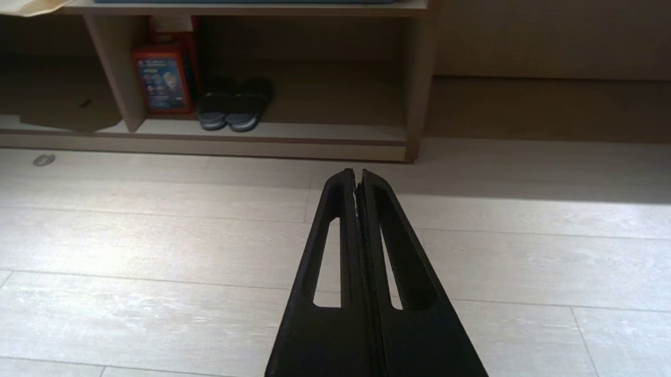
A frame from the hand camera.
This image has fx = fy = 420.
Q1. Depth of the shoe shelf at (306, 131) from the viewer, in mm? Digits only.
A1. 1193

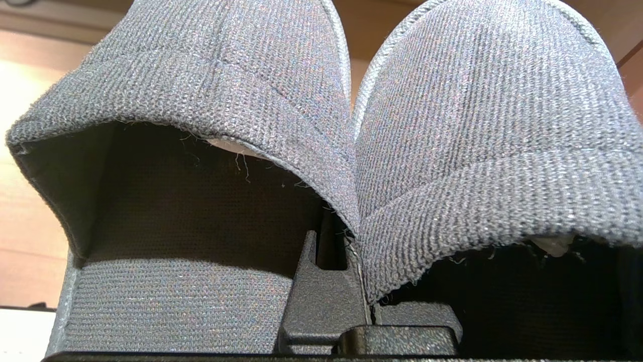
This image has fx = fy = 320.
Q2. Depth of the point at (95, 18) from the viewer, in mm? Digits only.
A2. 952

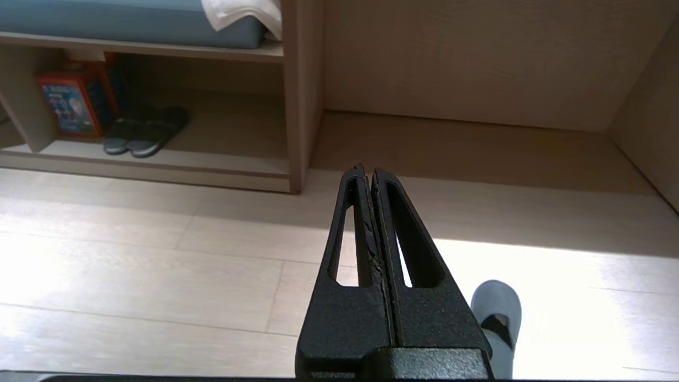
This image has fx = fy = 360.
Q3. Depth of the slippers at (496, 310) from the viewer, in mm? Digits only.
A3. 756

